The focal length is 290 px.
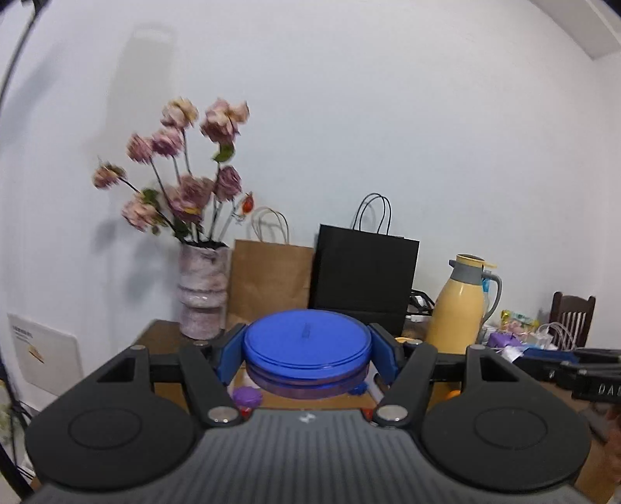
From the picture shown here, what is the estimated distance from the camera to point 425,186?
0.80 metres

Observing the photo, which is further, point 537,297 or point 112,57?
point 537,297

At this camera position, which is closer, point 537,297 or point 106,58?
point 106,58

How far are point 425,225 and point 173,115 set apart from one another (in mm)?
730

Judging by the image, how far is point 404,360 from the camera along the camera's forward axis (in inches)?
4.04

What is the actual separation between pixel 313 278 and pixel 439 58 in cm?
84.6

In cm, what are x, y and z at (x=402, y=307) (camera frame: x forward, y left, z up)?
(72.7, -24.8, -13.0)

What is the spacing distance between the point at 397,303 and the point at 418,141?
0.48 m

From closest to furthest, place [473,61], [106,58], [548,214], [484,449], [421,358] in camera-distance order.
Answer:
[484,449]
[421,358]
[106,58]
[473,61]
[548,214]

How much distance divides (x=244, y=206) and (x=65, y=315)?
2.604ft

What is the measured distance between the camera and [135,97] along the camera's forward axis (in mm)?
645

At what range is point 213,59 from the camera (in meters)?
0.66

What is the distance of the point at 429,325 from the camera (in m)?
0.70

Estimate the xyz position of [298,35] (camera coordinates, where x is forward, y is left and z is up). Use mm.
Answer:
(674, 30, 659)

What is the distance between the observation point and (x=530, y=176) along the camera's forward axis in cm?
84.3

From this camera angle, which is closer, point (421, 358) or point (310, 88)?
point (421, 358)

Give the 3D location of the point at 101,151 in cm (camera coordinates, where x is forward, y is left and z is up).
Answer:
(65.7, 61.3, 31.8)

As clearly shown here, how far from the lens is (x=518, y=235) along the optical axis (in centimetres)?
87.3

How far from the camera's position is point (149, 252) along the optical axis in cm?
73.2

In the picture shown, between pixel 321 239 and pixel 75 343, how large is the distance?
0.91 meters

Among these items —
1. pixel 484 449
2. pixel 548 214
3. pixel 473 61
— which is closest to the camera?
pixel 484 449

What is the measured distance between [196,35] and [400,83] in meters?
0.64

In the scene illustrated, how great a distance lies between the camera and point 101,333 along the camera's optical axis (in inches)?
29.40
